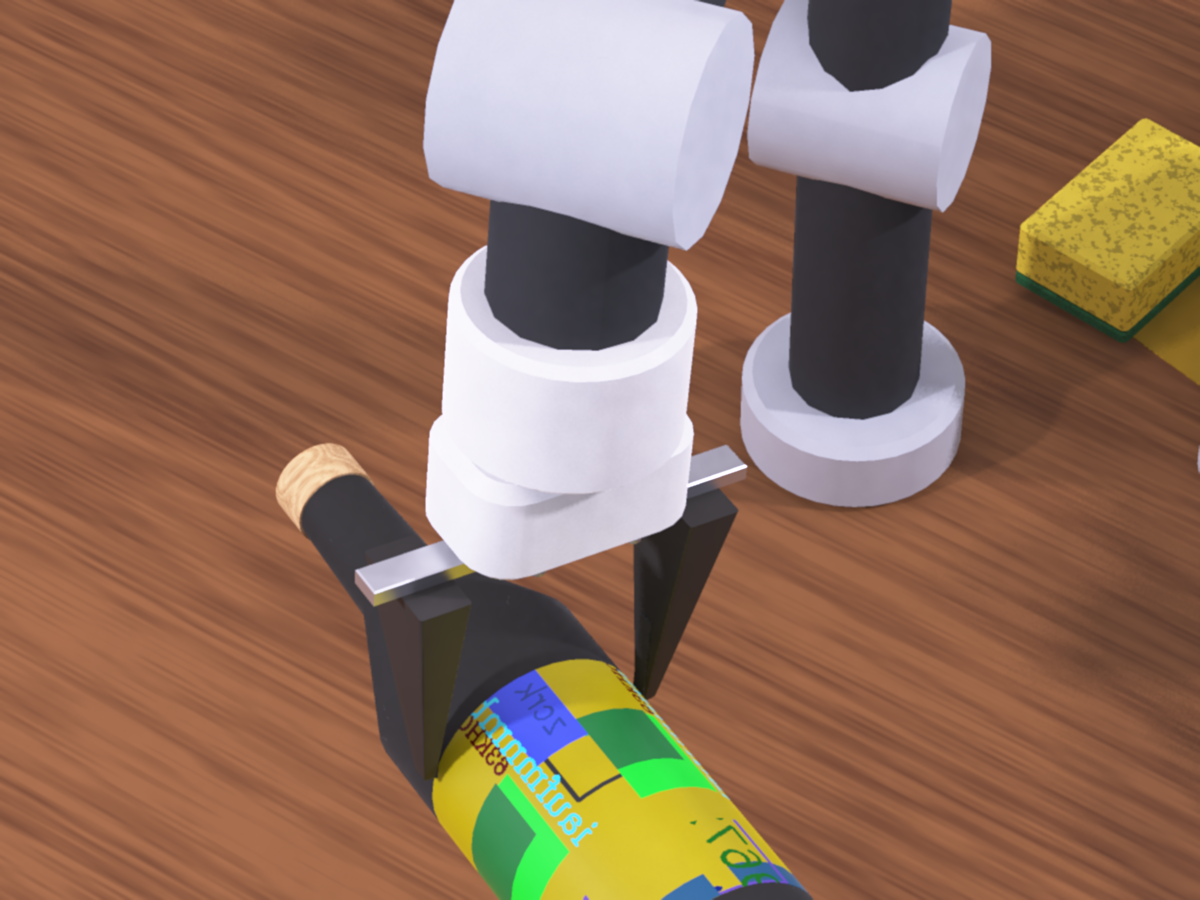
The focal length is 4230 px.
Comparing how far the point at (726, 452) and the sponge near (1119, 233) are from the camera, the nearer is the point at (726, 452).
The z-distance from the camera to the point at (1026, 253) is 177 centimeters.
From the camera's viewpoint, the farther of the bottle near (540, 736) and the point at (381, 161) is the point at (381, 161).
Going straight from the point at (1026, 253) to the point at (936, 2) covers 25 centimeters.
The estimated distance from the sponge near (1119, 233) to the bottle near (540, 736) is 53 centimeters.
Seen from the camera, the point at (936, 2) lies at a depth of 154 centimeters.
